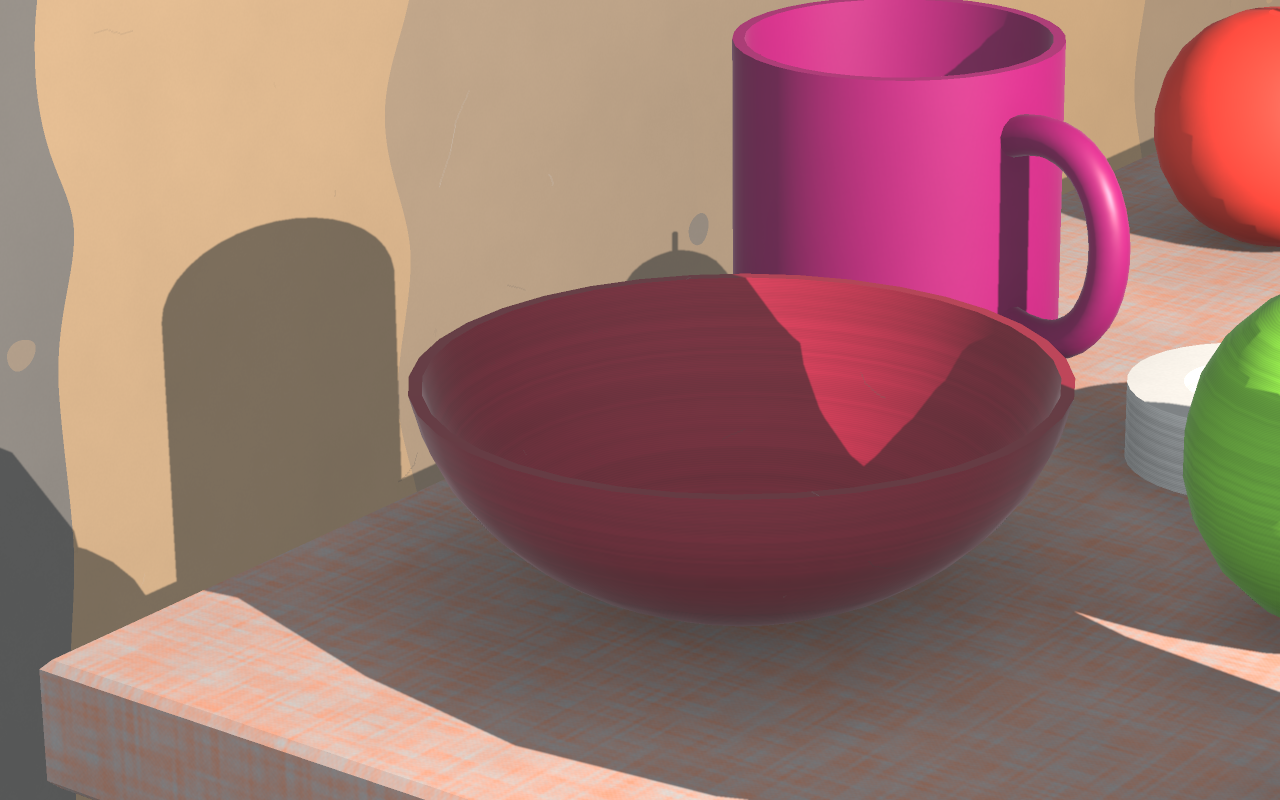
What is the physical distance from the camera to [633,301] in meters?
0.89

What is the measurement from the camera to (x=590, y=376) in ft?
2.89

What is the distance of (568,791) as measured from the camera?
736 mm

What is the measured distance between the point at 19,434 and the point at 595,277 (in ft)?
0.91

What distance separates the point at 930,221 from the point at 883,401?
56 millimetres

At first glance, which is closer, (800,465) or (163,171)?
(800,465)

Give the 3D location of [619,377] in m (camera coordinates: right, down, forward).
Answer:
(-0.005, -0.005, 0.884)

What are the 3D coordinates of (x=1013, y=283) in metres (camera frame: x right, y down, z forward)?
(0.091, -0.029, 0.926)

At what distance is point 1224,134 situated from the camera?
1.02 meters

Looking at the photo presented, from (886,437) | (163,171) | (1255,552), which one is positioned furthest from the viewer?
(163,171)

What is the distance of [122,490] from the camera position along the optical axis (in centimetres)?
115.2

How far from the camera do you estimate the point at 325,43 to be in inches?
46.70

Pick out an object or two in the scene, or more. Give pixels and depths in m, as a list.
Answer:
- mug [921, 158]: 0.905 m

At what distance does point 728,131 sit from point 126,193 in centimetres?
31.1

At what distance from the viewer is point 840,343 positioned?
88.7cm

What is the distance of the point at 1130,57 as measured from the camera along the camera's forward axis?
1604mm

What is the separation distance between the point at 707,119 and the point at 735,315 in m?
0.48

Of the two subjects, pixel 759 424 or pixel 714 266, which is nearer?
pixel 759 424
